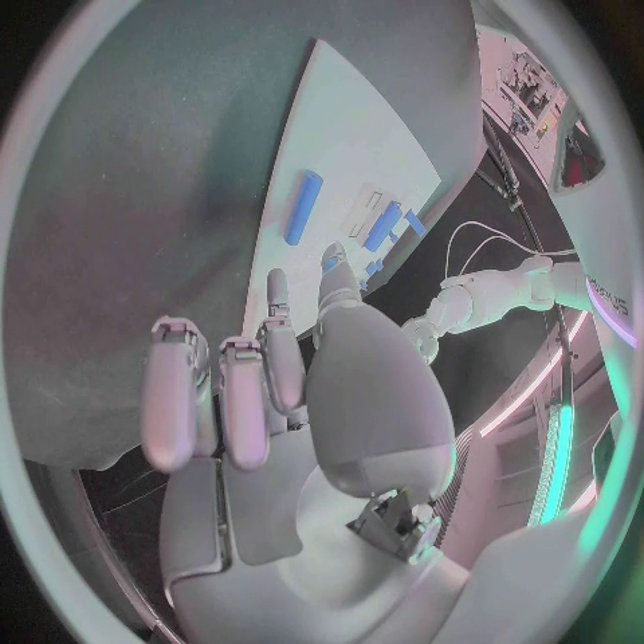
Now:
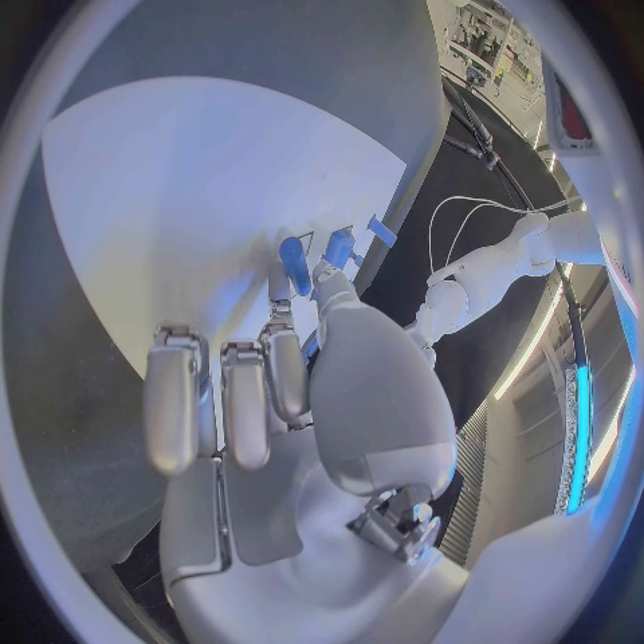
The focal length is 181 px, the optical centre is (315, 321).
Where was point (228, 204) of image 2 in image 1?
[358, 151]
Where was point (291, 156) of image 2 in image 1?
[388, 144]
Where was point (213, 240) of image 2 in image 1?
[344, 165]
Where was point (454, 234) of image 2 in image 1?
[469, 256]
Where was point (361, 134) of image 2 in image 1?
[420, 147]
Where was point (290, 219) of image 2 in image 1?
[373, 180]
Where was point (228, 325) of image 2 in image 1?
[319, 229]
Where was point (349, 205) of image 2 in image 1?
[400, 191]
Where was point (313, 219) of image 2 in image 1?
[381, 188]
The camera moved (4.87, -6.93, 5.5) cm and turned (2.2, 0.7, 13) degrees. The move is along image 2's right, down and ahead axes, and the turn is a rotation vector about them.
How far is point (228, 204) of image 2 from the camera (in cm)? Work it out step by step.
Match in image 1: (358, 151)
Lens distortion: too large to triangulate
Estimated depth ≈ 7.2 cm
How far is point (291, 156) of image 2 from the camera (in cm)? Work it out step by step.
Match in image 1: (388, 144)
Lens distortion: too large to triangulate
Estimated depth ≈ 8.3 cm
